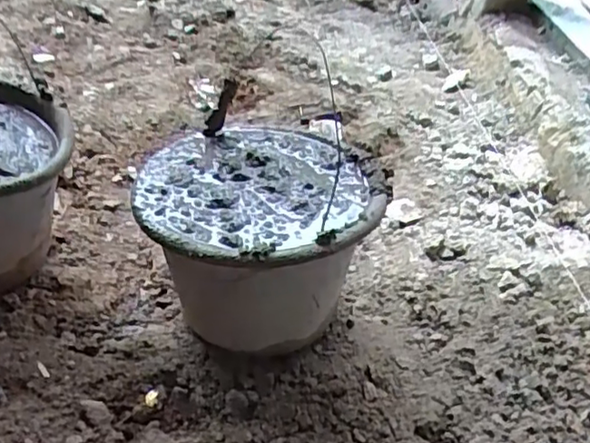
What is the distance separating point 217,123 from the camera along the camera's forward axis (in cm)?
83.2

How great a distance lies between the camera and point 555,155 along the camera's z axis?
1.27 meters

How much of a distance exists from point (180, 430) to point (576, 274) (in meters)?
0.66

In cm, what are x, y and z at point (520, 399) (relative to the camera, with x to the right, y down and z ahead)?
(27.5, 21.7, 78.8)

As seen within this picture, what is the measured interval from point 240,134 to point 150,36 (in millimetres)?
1042

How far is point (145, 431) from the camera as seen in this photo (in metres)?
0.69

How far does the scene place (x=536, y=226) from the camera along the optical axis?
109.6 cm

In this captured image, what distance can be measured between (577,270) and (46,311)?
2.562 feet

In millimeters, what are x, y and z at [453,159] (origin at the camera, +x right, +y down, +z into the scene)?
(317, -124, 1291)

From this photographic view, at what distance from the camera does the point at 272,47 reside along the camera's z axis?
170.6cm

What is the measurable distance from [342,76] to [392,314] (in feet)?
2.83

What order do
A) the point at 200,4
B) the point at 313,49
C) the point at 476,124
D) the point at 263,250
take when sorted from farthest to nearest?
the point at 200,4, the point at 313,49, the point at 476,124, the point at 263,250

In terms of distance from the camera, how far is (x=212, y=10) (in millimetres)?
2002

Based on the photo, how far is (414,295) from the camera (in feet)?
3.02

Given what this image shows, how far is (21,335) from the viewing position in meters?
0.77

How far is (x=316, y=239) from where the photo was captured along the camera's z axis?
0.67 meters

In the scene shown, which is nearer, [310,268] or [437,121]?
[310,268]

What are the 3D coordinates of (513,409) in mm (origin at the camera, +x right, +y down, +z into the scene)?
(262, 226, 774)

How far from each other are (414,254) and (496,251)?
142 mm

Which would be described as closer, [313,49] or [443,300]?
[443,300]

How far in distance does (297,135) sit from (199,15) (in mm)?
1320

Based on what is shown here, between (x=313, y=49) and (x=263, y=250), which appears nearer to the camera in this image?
(x=263, y=250)

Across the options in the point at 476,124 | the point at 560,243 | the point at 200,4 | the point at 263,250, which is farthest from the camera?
the point at 200,4
